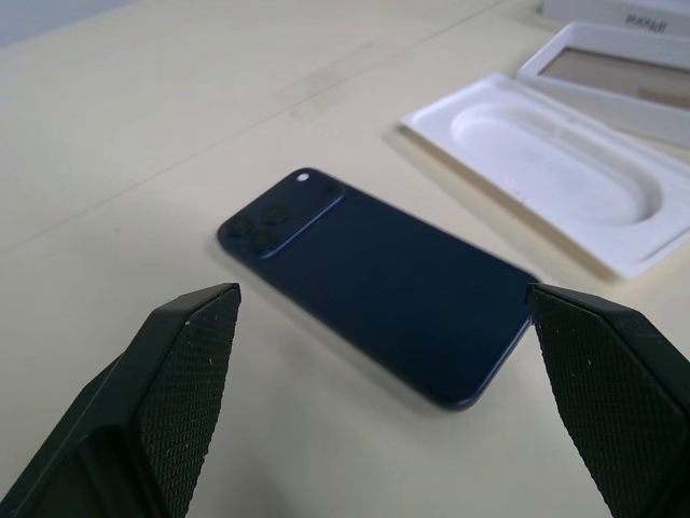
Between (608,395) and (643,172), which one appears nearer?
(608,395)

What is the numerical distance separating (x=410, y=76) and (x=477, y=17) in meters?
0.113

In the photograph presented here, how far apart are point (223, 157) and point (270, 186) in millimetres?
50

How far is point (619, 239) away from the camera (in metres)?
0.198

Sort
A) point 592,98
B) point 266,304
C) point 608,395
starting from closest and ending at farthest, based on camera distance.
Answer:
point 608,395
point 266,304
point 592,98

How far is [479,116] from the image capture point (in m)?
0.272

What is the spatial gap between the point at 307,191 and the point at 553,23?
0.270m

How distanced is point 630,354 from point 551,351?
0.026 m

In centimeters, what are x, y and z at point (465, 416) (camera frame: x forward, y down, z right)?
(15.1, 5.5, 4.2)

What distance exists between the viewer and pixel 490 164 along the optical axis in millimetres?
243

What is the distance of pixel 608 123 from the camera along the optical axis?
249mm

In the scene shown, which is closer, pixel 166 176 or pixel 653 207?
pixel 653 207

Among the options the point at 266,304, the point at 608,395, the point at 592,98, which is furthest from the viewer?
the point at 592,98

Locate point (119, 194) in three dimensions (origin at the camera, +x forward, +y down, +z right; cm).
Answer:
(26.2, -4.2, -14.2)

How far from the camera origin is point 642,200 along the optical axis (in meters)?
0.214

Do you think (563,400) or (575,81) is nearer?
(563,400)

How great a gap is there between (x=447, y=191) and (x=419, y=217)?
0.99 inches

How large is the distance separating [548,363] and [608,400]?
0.022m

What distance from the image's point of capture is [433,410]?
0.508 feet

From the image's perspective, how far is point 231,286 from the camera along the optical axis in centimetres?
9.9

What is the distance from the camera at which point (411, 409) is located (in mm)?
156

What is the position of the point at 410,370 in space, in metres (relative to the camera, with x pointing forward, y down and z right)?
(0.164, 0.042, 0.024)

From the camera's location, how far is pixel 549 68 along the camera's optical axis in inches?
11.78
